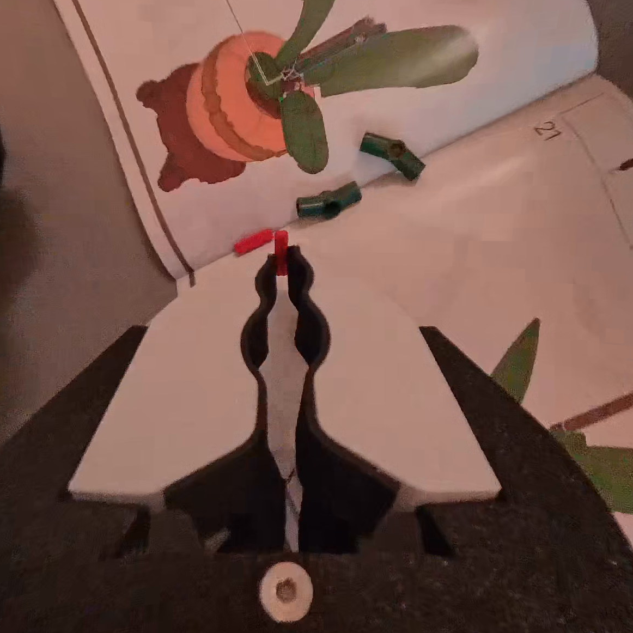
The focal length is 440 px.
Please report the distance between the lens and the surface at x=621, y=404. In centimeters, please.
around 16.4 centimeters
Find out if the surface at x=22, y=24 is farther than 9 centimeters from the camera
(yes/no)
yes
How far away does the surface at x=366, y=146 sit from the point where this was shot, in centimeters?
around 16.0 centimeters
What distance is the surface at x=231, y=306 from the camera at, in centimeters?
around 10.0 centimeters
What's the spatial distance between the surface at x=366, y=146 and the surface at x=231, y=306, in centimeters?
around 9.4 centimeters
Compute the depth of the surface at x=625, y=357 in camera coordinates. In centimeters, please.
around 16.4 centimeters
